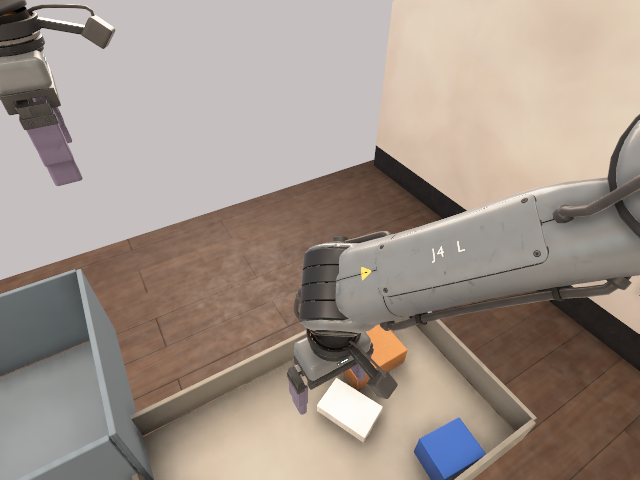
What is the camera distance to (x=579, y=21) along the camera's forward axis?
1145 millimetres

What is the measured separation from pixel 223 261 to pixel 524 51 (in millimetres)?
1354

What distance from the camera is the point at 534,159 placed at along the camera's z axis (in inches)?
55.61

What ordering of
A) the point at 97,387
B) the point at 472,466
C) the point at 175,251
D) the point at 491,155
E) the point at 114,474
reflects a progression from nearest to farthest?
the point at 114,474
the point at 472,466
the point at 97,387
the point at 491,155
the point at 175,251

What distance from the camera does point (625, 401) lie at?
126.6cm

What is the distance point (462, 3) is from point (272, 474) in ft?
5.217

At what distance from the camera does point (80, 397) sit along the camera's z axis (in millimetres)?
674

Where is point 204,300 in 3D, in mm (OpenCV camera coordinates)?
(-447, 234, 1548)

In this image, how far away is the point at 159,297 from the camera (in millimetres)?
1556

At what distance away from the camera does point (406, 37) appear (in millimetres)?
1739

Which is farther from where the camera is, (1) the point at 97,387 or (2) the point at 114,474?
(1) the point at 97,387

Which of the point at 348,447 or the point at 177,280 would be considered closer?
the point at 348,447

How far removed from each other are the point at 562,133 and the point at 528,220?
1.278 m

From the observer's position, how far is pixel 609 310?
1.362m

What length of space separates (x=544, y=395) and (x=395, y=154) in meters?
1.281

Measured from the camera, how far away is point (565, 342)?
1425mm

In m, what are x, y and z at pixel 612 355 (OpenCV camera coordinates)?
(1.016, 0.401, 1.388)

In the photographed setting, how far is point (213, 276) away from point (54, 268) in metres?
0.669

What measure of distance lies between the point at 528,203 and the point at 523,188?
139.7 centimetres

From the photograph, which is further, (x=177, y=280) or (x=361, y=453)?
(x=177, y=280)

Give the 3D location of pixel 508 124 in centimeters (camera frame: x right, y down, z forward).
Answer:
(68.6, -42.0, 145.4)

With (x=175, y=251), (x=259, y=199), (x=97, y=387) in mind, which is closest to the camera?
(x=97, y=387)

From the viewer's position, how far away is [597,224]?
0.731 ft
